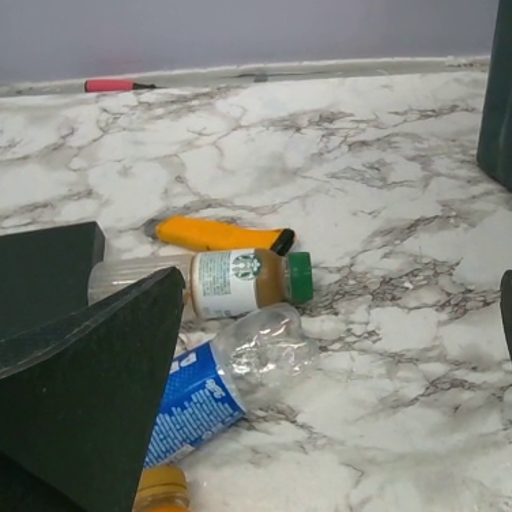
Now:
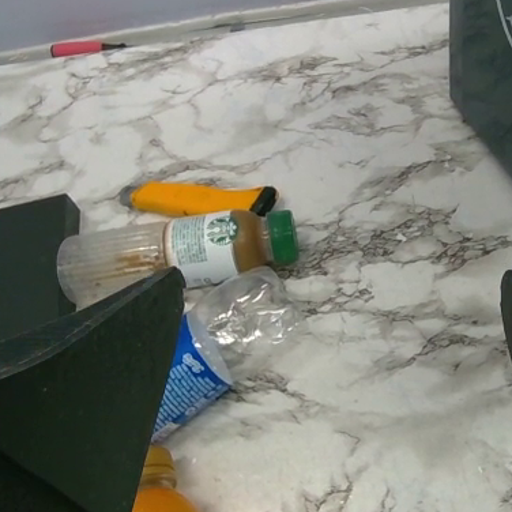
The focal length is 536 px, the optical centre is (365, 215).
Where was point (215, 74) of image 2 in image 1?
[239, 120]
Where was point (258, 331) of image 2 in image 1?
[270, 364]
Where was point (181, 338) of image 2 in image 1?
[206, 364]
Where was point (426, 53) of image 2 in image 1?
[436, 116]
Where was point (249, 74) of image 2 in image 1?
[271, 122]
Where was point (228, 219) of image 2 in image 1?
[252, 257]
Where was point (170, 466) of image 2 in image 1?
[184, 486]
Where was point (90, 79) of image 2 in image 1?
[121, 115]
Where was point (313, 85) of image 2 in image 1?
[331, 137]
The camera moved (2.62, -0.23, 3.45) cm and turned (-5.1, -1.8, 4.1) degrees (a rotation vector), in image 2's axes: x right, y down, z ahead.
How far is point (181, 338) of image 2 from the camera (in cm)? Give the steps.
Same point in image 1: (206, 364)
Lens distortion: small
With the camera's turn undone = (206, 364) rotated by (5.1, 1.8, -4.1) degrees = (236, 323)
Shift in x = 236 - 181 = 55 px
Pixels from centre = 236 - 365 = -129 px
Depth = (focal length * move right - pixels from centre * move ahead) / shift = (536 * 2.62 - (-129) * 3.45) / 55 = (1404.32 - (-445.05)) / 55 = 1849.37 / 55 = 33.6 cm
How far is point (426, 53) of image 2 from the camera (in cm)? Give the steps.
Same point in image 1: (436, 116)
Lens distortion: small
With the camera's turn undone = (436, 116) rotated by (5.1, 1.8, -4.1) degrees = (446, 60)
Shift in x = 446 - 426 = 20 px
Pixels from centre = 446 - 365 = 81 px
Depth = (focal length * move right - pixels from centre * move ahead) / shift = (536 * 2.62 - 81 * 3.45) / 20 = (1404.32 - 279.45) / 20 = 1124.87 / 20 = 56.2 cm
